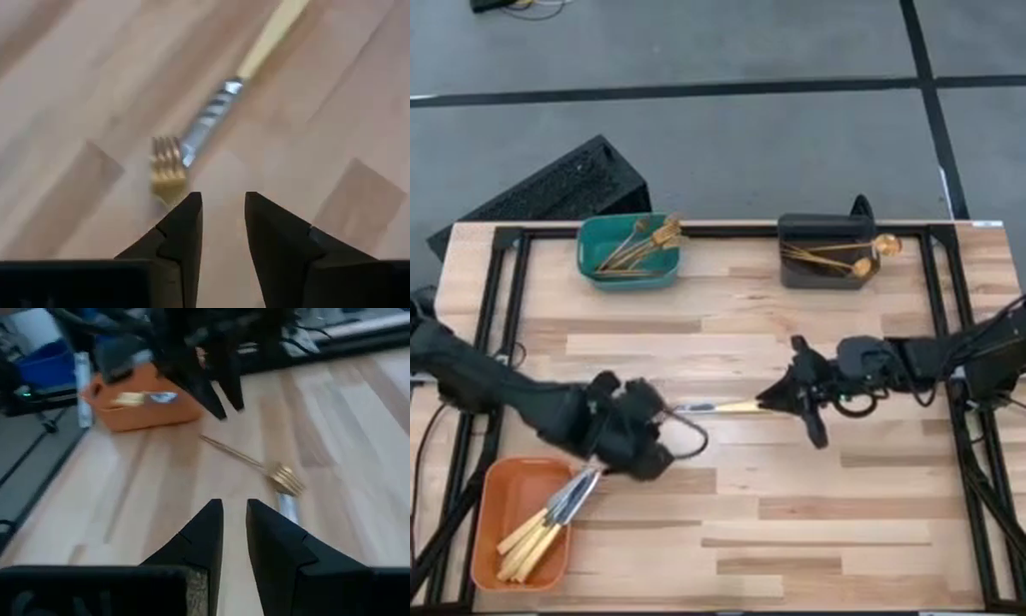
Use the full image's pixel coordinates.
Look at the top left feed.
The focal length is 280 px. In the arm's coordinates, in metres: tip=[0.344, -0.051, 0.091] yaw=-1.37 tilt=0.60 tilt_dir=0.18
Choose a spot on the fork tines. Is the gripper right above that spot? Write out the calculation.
Fork tines: at (168, 167)
Spot straight below the gripper: (211, 215)
Error right in the image ~ -0.032 m
Error up in the image ~ 0.035 m
Image right, in the arm's axes = (cos(yaw), sin(yaw)) = (cos(-1.37), sin(-1.37)) = (0.199, -0.980)
Image up, in the arm's axes = (-sin(yaw), cos(yaw)) = (0.980, 0.199)
Move = error right * image right + error up * image up = -0.032 * (0.199, -0.980) + 0.035 * (0.980, 0.199) = (0.028, 0.038) m
Target = tip + move = (0.344, -0.051) + (0.028, 0.038) = (0.372, -0.013) m
Distance to move = sqrt(0.028**2 + 0.038**2) = 0.047 m
Lined up (within 0.02 m)? 0.047 >= 0.02, so no
